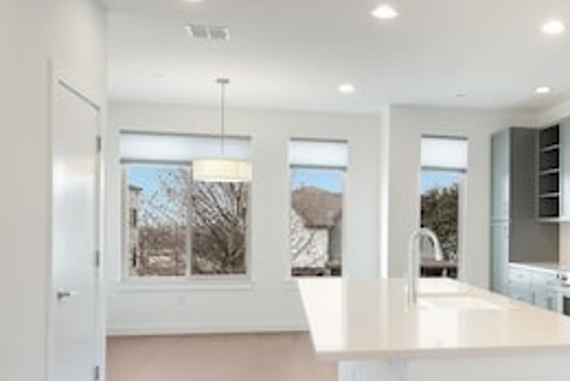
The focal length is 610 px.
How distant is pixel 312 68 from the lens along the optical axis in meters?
5.71

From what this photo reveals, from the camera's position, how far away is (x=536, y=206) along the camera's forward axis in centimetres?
646

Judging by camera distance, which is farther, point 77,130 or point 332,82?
point 332,82

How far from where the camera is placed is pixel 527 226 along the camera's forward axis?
6443 mm

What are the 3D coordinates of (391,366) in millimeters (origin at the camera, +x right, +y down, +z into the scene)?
(403, 661, 2234)

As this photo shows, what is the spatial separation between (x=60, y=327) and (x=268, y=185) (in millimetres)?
4350

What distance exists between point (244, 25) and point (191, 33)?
0.51 meters

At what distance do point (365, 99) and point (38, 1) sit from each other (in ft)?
13.6

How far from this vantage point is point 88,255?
4104mm

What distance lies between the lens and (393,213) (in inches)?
277

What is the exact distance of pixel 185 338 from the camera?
7.42 metres

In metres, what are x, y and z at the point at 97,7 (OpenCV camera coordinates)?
(-1.11, -1.14, 4.28)

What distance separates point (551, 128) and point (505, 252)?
1479 mm

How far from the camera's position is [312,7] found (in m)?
4.09

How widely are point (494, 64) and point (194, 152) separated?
3970 mm

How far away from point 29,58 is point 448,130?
197 inches

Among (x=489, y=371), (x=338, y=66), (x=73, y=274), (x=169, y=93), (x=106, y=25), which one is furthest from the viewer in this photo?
(x=169, y=93)

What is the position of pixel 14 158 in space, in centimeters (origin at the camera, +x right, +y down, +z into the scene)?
(-113, -13, 301)

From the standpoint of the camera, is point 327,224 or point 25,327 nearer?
point 25,327

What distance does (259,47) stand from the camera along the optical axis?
5115mm

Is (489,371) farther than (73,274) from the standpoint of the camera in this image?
No

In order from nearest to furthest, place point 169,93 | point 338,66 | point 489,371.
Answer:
point 489,371
point 338,66
point 169,93

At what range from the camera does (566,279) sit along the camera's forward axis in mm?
4831
